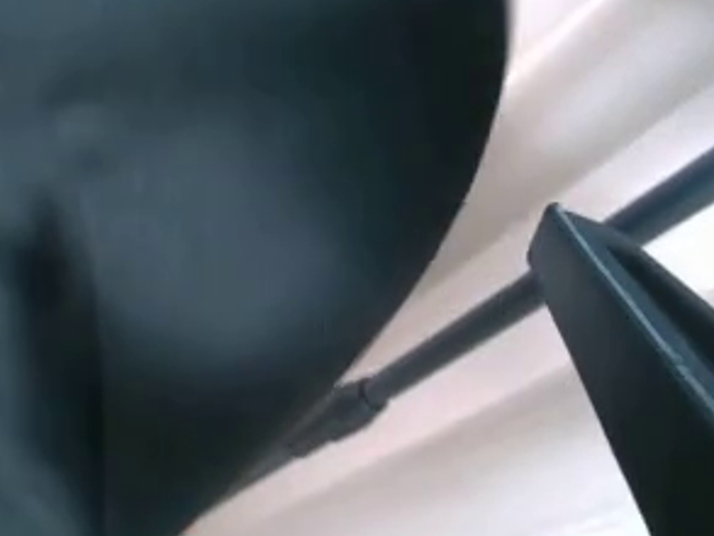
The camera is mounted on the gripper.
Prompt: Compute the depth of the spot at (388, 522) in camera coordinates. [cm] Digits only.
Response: 94

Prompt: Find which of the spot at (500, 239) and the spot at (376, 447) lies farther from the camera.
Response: spot at (376, 447)

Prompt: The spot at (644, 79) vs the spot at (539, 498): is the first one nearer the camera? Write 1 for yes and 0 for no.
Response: 1

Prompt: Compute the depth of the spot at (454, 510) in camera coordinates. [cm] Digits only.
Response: 87

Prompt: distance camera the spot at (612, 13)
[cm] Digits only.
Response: 55

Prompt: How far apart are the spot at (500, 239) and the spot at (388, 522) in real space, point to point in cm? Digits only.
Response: 41

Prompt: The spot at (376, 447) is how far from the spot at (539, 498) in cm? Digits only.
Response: 19

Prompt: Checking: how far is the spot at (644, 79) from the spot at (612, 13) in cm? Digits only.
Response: 5

